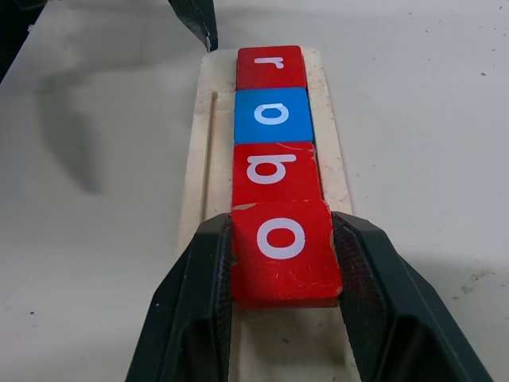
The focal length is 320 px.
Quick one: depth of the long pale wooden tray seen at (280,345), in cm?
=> About 9.1 centimeters
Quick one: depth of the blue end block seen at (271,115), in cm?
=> About 13.0 centimeters
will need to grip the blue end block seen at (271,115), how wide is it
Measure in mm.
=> About 31 millimeters
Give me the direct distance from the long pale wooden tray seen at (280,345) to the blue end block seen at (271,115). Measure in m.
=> About 0.085 meters
